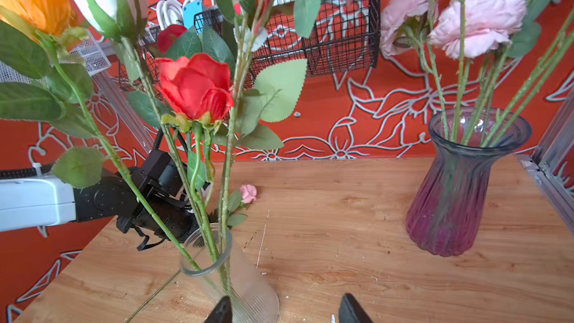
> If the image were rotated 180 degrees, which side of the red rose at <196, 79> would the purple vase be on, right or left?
Left
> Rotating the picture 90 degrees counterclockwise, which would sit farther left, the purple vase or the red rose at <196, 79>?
The red rose
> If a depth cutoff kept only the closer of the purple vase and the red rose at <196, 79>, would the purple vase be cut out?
Yes
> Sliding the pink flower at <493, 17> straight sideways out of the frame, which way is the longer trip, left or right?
Left
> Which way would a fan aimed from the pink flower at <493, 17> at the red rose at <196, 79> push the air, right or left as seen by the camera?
Left
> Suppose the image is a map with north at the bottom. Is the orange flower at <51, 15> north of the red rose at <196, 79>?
No
